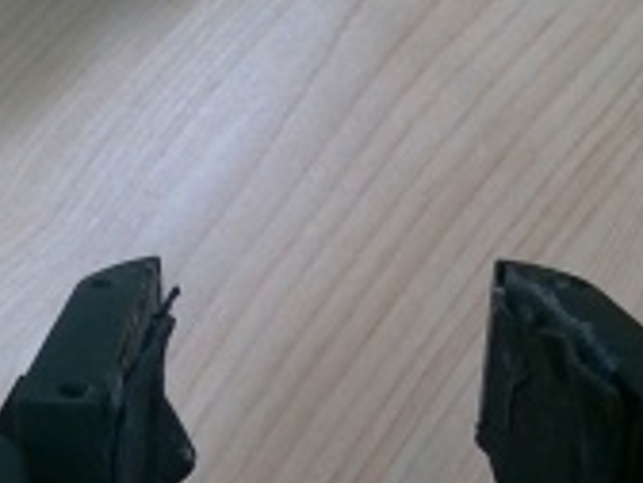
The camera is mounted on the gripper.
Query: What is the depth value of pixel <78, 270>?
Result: 0.175 m, roughly.
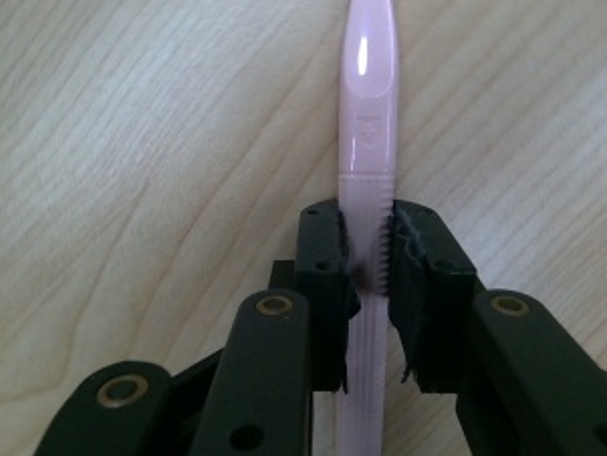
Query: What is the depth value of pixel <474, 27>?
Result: 0.095 m, roughly.
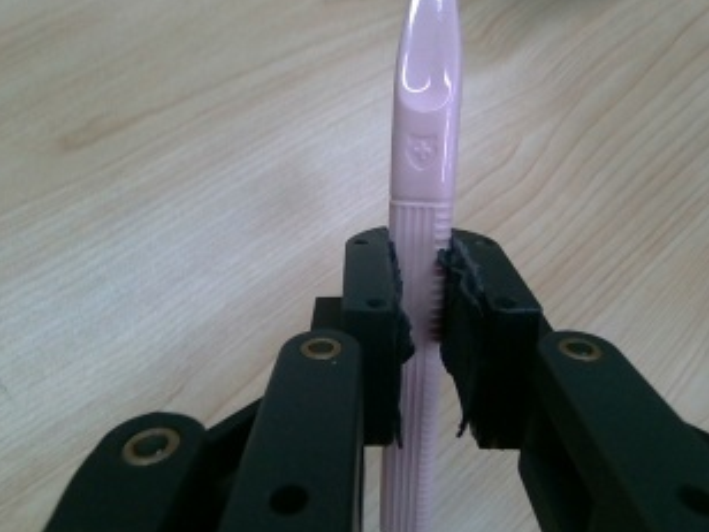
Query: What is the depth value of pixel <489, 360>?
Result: 0.079 m, roughly.
